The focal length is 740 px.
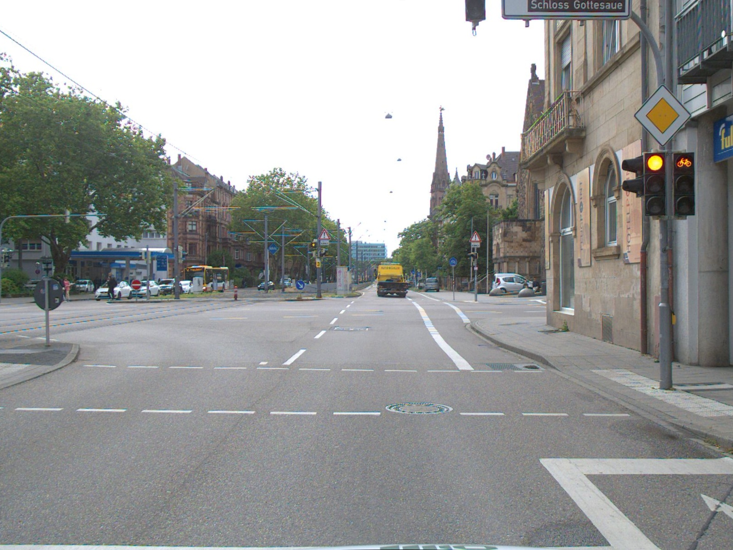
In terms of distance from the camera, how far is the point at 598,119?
16412mm

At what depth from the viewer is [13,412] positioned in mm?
7990

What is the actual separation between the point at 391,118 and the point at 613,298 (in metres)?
23.4

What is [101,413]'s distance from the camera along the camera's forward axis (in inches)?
314

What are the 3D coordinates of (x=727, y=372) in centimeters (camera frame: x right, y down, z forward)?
(547, 141, 1099)

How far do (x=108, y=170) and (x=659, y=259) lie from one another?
7239 centimetres

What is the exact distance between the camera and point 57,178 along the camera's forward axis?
6935 centimetres

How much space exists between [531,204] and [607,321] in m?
63.8

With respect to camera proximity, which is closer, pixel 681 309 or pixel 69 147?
pixel 681 309

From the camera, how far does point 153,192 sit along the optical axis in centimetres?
7725

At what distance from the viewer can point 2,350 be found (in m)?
14.0

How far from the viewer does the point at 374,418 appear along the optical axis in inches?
305

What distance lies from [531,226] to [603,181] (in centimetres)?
5624

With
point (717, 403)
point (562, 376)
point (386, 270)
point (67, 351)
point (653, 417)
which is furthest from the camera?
point (386, 270)

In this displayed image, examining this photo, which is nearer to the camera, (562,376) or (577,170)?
(562,376)

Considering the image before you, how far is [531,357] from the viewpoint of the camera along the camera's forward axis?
14.5 m

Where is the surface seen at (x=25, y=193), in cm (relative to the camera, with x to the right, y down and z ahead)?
(-3099, -710, 6875)

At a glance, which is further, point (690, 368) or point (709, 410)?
point (690, 368)

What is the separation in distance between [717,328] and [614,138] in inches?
195

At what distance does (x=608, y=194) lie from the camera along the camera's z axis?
16.5 meters

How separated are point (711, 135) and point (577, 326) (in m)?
7.42

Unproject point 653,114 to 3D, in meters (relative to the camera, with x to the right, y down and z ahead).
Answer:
(3.89, -2.06, 9.84)

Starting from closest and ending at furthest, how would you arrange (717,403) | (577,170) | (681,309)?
(717,403) → (681,309) → (577,170)
